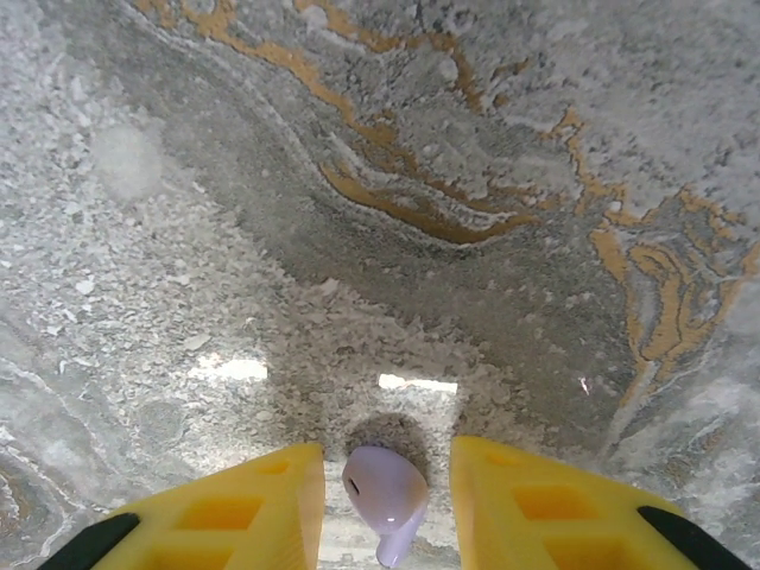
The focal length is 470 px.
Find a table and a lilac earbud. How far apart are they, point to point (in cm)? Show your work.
Table: pixel (475, 143), depth ≈ 7.0 cm
Lilac earbud: pixel (384, 487), depth ≈ 8.9 cm
Gap across the image ≈ 6.2 cm
Depth gap = 8.9 - 7.0 = 1.9 cm
Straight-line distance = √(gap across the image² + depth gap²) = √(6.2² + 1.9²) = 6.5 cm
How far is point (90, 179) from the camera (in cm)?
7.9
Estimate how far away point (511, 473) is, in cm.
7.4
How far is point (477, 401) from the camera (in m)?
0.09
